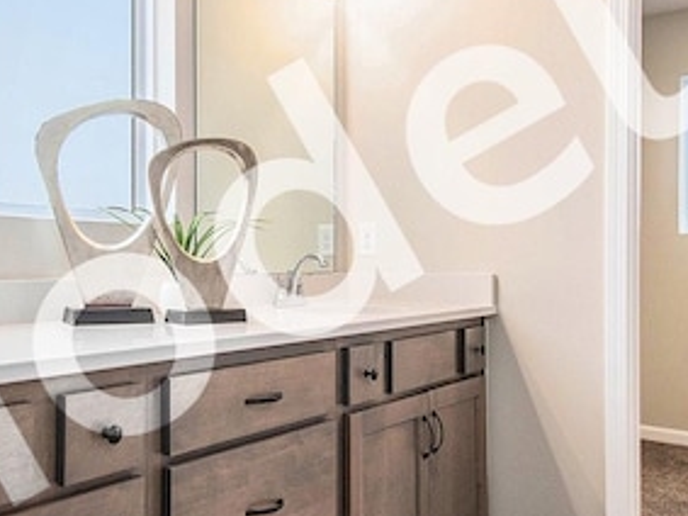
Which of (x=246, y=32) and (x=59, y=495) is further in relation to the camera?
(x=246, y=32)

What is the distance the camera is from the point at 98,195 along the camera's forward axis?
2044mm

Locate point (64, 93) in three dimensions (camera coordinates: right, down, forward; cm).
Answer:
(-73, -43, 192)

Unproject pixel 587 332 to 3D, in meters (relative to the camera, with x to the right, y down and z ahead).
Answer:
(0.70, 0.22, 2.47)

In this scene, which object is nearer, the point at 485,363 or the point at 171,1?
the point at 171,1

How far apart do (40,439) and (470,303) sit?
1.74m

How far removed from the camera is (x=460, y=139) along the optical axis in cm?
268

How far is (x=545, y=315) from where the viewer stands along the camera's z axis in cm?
254

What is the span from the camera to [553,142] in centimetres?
253

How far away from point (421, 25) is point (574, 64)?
0.54 metres

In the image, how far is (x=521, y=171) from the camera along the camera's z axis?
2.58 meters

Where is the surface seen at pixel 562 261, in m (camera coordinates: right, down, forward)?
(0.64, 0.01, 2.52)

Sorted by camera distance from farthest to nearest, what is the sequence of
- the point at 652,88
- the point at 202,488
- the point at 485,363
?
the point at 652,88
the point at 485,363
the point at 202,488

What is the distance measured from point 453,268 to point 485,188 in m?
0.28

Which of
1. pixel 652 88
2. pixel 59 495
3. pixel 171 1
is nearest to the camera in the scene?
pixel 59 495

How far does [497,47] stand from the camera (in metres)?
2.62

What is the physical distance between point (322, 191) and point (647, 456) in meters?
2.63

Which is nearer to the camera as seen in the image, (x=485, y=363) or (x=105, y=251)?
(x=105, y=251)

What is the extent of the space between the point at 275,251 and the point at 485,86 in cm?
86

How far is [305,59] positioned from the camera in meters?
2.72

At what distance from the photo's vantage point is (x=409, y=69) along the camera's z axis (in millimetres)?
2773

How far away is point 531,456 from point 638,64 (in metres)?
1.22

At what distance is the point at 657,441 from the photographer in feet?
15.6
